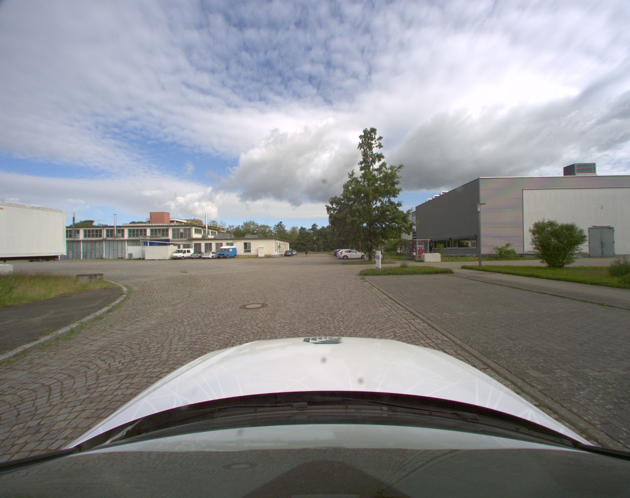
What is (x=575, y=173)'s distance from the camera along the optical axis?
2618cm

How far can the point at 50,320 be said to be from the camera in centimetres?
510

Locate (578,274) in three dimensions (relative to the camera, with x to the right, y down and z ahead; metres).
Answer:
(11.10, 1.13, 10.09)

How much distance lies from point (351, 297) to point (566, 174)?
116 feet

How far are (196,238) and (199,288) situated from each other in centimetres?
4715

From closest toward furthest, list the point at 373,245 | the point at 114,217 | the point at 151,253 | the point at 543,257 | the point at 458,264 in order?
the point at 543,257 < the point at 458,264 < the point at 373,245 < the point at 151,253 < the point at 114,217

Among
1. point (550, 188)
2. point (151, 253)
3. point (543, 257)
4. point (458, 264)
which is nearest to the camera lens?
point (543, 257)

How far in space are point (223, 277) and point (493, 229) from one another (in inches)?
1053

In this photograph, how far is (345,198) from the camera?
23138 millimetres

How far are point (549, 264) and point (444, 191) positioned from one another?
79.1ft

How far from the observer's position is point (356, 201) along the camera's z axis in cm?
2150

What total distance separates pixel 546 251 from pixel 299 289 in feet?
47.4

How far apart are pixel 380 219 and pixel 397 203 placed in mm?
3358

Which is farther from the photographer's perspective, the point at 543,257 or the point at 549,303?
the point at 543,257

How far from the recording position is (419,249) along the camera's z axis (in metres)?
25.6

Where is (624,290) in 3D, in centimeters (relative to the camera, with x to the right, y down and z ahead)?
(903, 127, 698)

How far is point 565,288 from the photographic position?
7.68m

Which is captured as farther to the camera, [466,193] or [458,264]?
[466,193]

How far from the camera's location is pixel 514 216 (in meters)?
24.9

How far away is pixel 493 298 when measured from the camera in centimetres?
658

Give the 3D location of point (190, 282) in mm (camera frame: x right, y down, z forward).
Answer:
(-6640, 1804, 12178)

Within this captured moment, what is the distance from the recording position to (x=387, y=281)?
10.4m

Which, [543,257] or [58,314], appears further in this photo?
[543,257]
